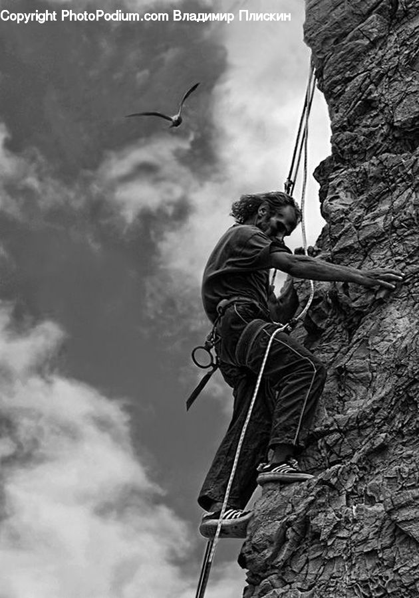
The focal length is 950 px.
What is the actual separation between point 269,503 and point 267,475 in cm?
22

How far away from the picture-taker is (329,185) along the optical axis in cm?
848

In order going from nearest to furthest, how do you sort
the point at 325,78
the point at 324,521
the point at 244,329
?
the point at 324,521, the point at 244,329, the point at 325,78

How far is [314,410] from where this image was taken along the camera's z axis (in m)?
7.24

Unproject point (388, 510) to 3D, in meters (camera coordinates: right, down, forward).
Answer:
(1.17, 1.38, 6.23)

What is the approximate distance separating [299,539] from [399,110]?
3832 mm

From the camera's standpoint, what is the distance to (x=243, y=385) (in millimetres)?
7855

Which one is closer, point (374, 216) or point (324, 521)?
point (324, 521)

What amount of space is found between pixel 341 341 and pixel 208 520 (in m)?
1.75

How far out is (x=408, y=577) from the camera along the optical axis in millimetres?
5914

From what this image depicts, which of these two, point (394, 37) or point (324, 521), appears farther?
point (394, 37)

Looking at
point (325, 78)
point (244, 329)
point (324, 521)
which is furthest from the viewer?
point (325, 78)

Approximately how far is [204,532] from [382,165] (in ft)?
11.1

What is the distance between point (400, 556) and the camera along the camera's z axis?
6027 millimetres

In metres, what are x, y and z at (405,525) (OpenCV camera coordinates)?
(1.25, 1.45, 6.09)

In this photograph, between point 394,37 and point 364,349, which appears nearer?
point 364,349

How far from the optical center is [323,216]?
836 cm

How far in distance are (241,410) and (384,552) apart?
6.57 feet

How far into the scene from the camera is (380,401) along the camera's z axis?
6.87 m

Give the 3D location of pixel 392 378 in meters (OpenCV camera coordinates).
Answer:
(1.33, 0.58, 6.93)

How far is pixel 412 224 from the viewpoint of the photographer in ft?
24.7

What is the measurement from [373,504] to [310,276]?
1.88 meters

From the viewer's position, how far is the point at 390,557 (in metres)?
6.06
